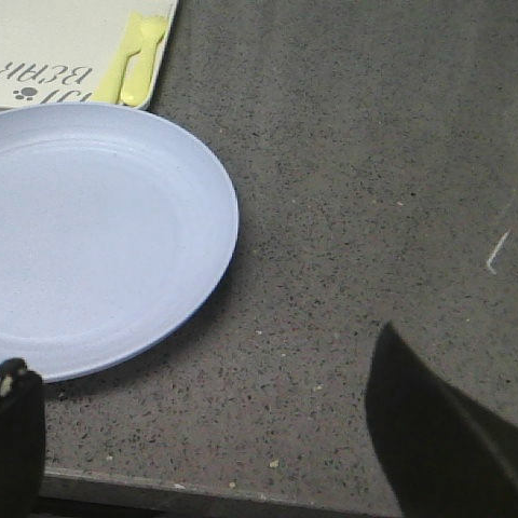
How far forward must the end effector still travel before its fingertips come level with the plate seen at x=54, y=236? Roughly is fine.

23 centimeters from the fingertips.

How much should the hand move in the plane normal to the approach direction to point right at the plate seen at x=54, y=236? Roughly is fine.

It's 9 centimeters to the left and 5 centimeters down.

